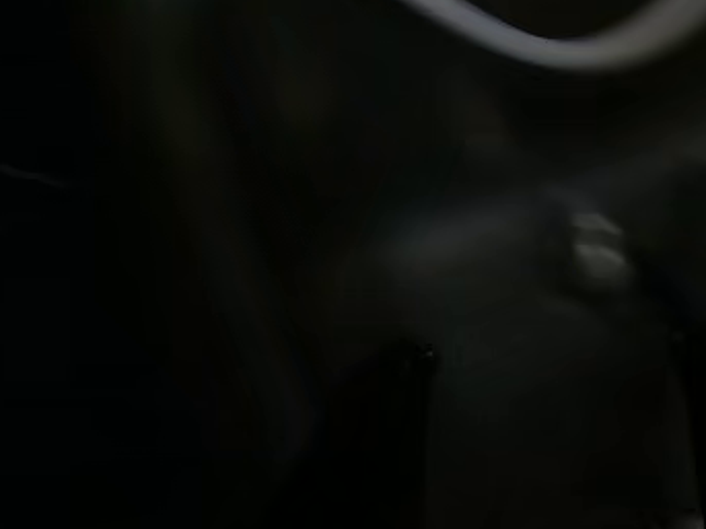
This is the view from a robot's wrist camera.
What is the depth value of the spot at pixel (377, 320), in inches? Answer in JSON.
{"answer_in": 14.6}
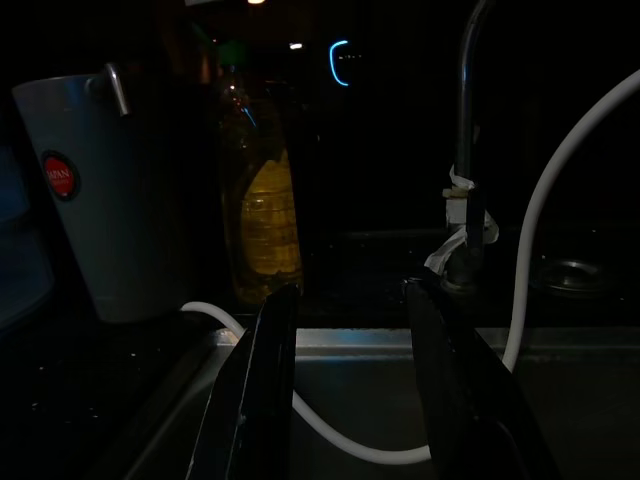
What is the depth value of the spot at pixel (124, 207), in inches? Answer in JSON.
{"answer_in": 15.4}
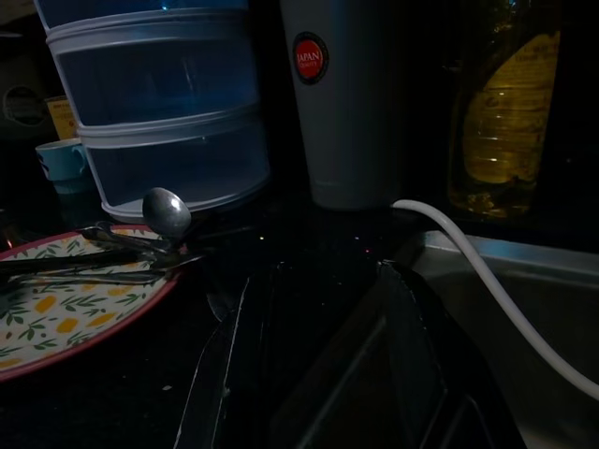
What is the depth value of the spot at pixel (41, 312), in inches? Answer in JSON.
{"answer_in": 11.0}
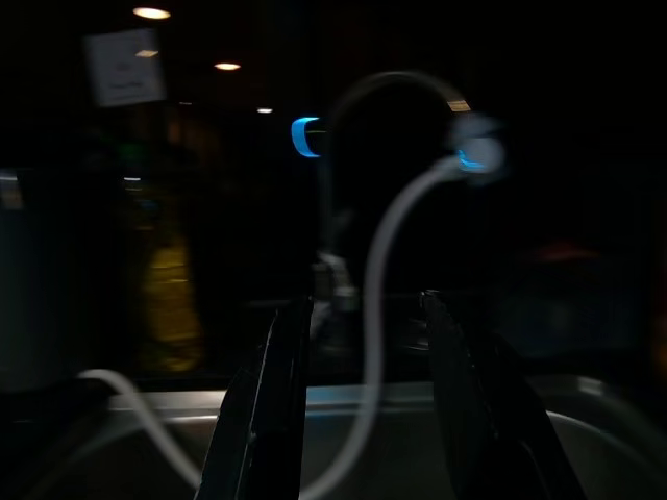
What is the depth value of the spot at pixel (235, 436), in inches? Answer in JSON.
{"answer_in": 2.6}
